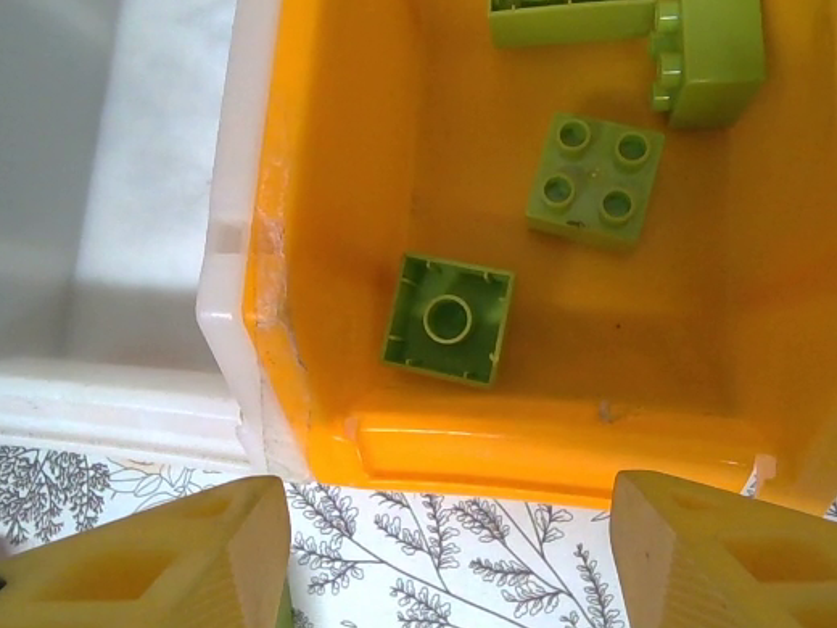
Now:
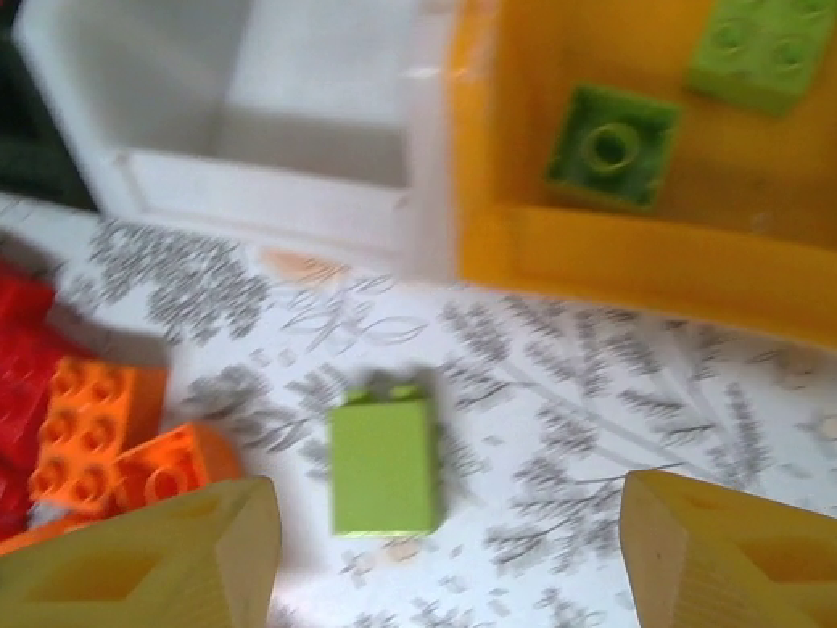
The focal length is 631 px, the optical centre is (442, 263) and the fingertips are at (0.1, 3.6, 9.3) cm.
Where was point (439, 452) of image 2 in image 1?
out of view
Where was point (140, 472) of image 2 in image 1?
out of view
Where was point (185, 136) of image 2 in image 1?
[33, 327]
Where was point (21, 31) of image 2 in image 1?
out of view
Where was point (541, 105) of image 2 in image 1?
[385, 264]
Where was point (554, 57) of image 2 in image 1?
[399, 210]
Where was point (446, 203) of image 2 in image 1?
[281, 426]
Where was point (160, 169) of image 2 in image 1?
out of view
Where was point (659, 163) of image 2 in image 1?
[497, 332]
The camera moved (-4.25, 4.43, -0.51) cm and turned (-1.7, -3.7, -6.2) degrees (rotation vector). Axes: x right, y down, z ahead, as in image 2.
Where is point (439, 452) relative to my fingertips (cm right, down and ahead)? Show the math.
Same point in image 1: out of view, so can't triangulate
Estimated depth ~ 19.9 cm
Right of the camera = (x - centre x) * depth / focal length = (439 - 442) * 19.9 / 631 = -0.1 cm
Down from the camera = (y - centre y) * depth / focal length = (452 - 263) * 19.9 / 631 = 6.0 cm
Offset = (right, down, depth) - fingertips = (-0.1, 6.0, 19.9) - (0.1, 3.6, 9.3) = (-0.2, 2.4, 10.6) cm
Between the fingers? no
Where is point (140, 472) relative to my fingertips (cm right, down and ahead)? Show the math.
Same point in image 1: out of view, so can't triangulate
Estimated depth ~ 19.9 cm
Right of the camera = (x - centre x) * depth / focal length = (140 - 442) * 19.9 / 631 = -9.5 cm
Down from the camera = (y - centre y) * depth / focal length = (472 - 263) * 19.9 / 631 = 6.6 cm
Offset = (right, down, depth) - fingertips = (-9.5, 6.6, 19.9) - (0.1, 3.6, 9.3) = (-9.6, 3.0, 10.6) cm
Between the fingers? no
